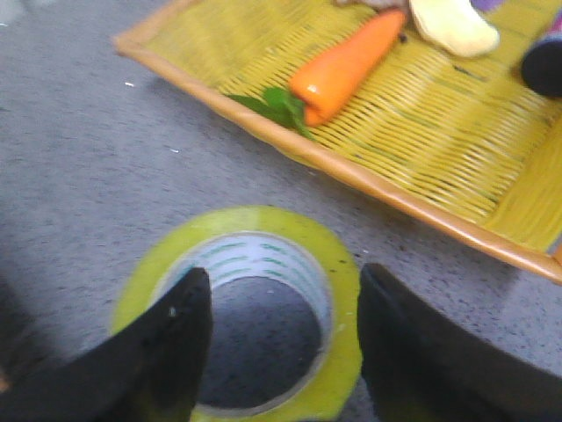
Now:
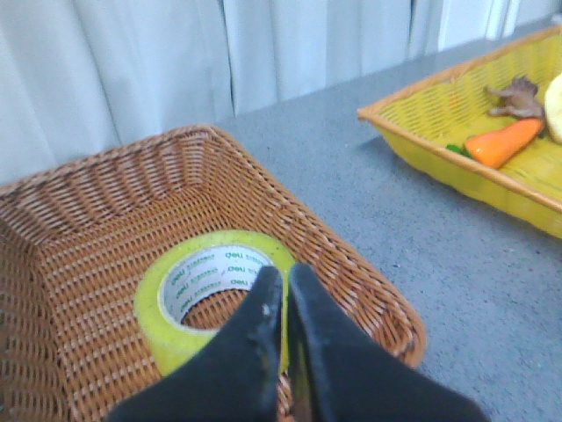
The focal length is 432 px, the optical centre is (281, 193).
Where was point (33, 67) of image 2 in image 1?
out of view
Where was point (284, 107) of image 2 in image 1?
[34, 21]
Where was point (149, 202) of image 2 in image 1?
out of view
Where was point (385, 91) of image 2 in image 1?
out of view
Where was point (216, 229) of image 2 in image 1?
out of view
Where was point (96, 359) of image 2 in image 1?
out of view
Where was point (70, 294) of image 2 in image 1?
out of view
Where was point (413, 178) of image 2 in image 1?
[228, 137]
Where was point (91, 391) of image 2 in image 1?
out of view
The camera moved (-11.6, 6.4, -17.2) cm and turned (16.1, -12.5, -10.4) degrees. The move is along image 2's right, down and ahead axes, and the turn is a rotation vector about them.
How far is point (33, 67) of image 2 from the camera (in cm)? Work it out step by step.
Same point in image 1: out of view, so can't triangulate
Estimated depth ~ 47.4 cm
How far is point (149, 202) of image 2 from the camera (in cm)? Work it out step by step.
Same point in image 1: out of view, so can't triangulate
Estimated depth ~ 45.7 cm
